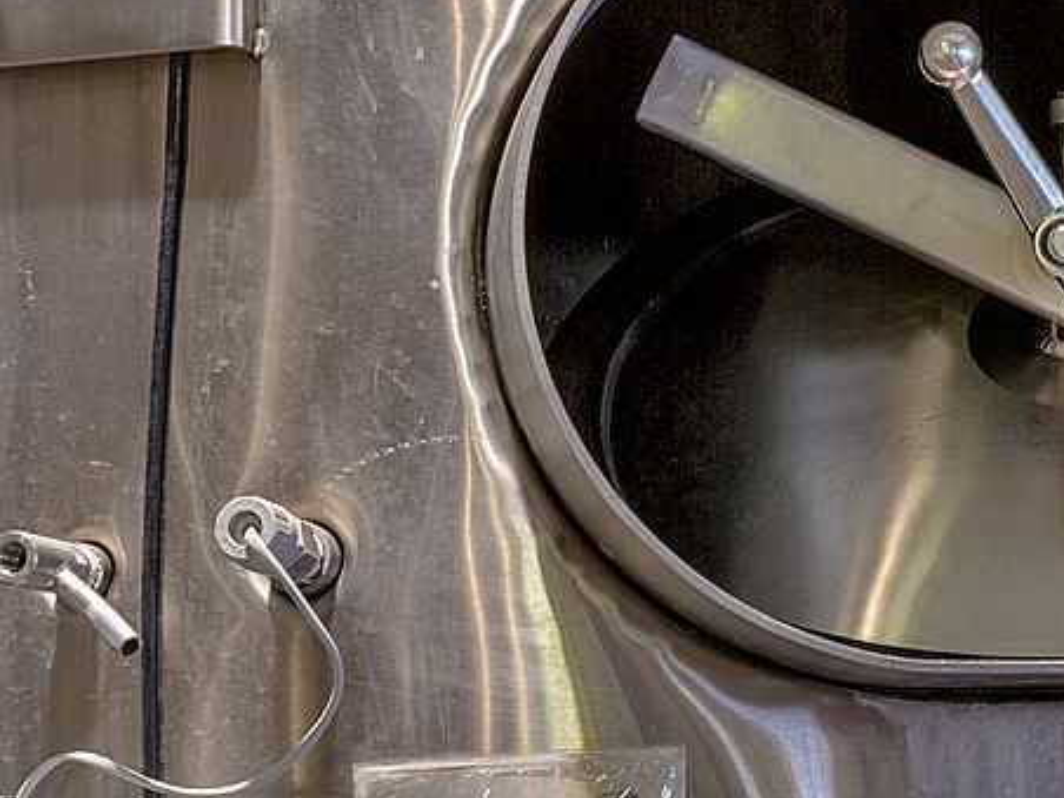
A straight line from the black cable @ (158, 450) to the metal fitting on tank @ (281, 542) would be 8 centimetres long.
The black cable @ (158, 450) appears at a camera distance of 166 centimetres.
